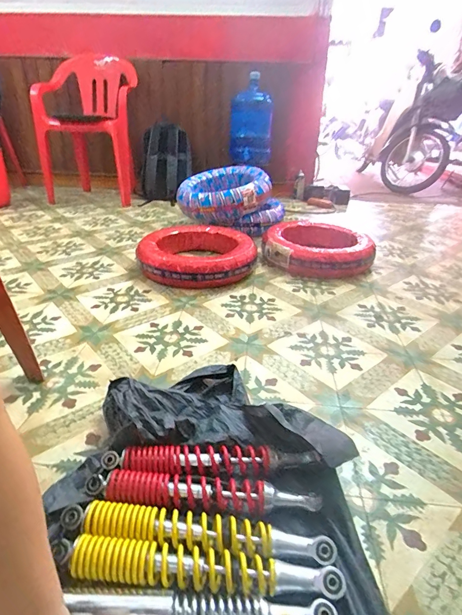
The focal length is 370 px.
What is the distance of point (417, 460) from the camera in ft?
2.074

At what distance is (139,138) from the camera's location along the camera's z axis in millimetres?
2541

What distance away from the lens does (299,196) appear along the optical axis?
2.484 m

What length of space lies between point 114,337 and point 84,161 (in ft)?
6.398

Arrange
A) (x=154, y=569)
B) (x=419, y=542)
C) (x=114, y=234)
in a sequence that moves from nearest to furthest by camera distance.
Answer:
(x=154, y=569), (x=419, y=542), (x=114, y=234)

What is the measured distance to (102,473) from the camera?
565 millimetres

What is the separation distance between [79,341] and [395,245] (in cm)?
136.6

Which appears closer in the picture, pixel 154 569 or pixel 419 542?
pixel 154 569

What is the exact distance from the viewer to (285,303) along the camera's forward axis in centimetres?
114.8

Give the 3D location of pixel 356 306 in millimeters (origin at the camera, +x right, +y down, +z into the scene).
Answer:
(388, -4, 1136)

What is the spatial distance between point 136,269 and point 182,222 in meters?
0.697

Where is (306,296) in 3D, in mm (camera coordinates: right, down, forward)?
(242, -34, 1186)

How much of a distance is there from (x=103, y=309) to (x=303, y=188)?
177.6cm

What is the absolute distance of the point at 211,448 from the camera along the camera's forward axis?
23.72 inches

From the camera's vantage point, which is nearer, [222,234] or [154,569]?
[154,569]

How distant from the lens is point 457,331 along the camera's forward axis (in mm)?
1008

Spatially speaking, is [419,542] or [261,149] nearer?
[419,542]

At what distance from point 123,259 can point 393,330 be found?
1024 millimetres

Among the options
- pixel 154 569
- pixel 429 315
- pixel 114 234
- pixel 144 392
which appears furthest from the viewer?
pixel 114 234

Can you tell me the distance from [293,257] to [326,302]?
0.238m

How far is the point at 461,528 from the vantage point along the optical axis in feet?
1.740

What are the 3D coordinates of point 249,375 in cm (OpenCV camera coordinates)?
(4.2, 15.3, 82.7)

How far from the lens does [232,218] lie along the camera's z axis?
62.04 inches
